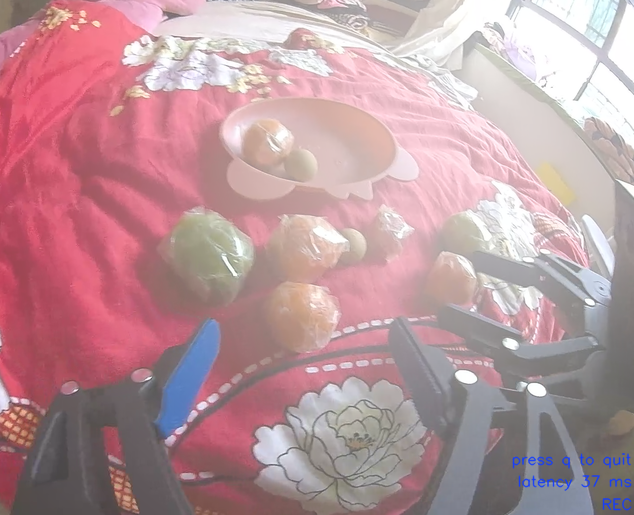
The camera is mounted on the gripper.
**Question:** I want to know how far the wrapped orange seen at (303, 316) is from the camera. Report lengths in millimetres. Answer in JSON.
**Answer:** {"value_mm": 125}

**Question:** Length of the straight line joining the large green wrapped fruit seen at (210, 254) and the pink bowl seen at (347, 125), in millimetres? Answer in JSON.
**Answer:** {"value_mm": 204}

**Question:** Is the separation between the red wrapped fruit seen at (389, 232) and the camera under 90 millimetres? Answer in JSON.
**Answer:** {"value": false}

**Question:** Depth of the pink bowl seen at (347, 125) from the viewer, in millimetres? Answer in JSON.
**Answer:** {"value_mm": 257}

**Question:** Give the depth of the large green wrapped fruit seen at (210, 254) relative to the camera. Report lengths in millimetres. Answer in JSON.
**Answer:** {"value_mm": 127}

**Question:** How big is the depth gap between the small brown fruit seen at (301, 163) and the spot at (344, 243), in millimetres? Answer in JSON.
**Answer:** {"value_mm": 42}

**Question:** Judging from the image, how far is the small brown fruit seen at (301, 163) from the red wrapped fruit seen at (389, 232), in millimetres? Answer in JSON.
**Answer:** {"value_mm": 83}

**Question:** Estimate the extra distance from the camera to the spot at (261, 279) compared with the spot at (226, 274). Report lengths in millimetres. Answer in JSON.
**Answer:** {"value_mm": 28}

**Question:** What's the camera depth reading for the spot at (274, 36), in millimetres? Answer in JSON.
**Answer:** {"value_mm": 526}

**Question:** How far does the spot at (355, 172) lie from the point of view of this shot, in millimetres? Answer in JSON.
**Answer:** {"value_mm": 229}

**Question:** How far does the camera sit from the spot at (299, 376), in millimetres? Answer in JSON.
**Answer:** {"value_mm": 132}

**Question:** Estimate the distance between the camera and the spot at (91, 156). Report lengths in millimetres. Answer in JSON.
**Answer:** {"value_mm": 161}

